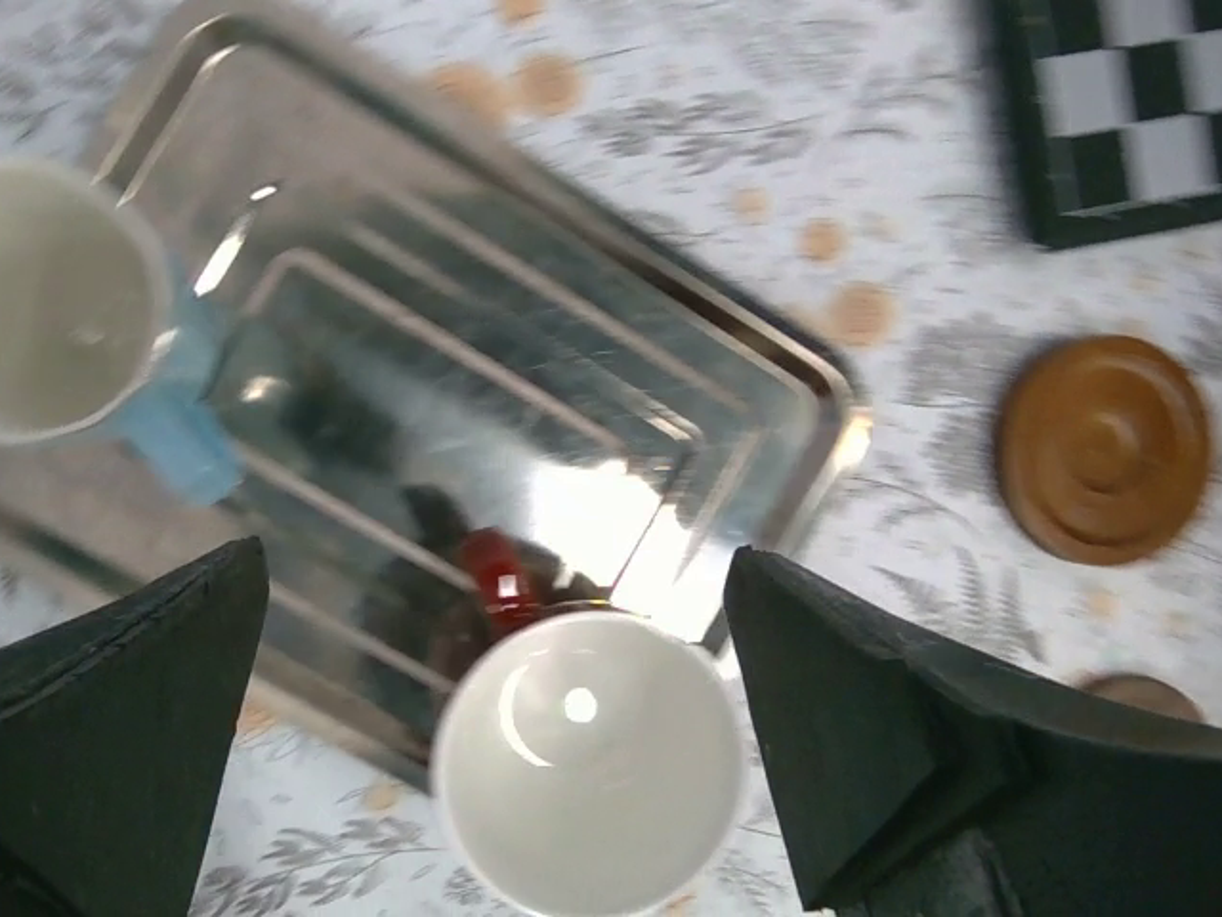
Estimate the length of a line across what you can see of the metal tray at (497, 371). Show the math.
Physical size ≈ 24.5 cm
Edge pixels: (258, 661), (550, 176)
Apparent size = √((550 - 258)² + (661 - 176)²) = 566 px
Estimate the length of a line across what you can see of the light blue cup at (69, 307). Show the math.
Physical size ≈ 7.6 cm
Edge pixels: (30, 443), (104, 190)
Apparent size = √((104 - 30)² + (443 - 190)²) = 264 px
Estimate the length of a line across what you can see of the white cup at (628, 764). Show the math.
Physical size ≈ 11.2 cm
Edge pixels: (430, 764), (745, 764)
Apparent size = 745 - 430 = 315 px
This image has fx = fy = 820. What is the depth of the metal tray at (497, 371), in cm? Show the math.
Distance from the camera = focal length · physical size / apparent size = 820 · 24.5 / 566 = 35.5 cm
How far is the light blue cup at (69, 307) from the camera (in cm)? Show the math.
Distance from the camera = focal length · physical size / apparent size = 820 · 7.6 / 264 = 23.6 cm
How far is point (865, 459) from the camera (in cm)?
38.0
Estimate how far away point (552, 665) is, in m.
0.342
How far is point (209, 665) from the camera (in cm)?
12.0
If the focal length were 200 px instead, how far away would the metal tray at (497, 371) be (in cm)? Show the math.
Distance from the camera = focal length · physical size / apparent size = 200 · 24.5 / 566 = 8.7 cm
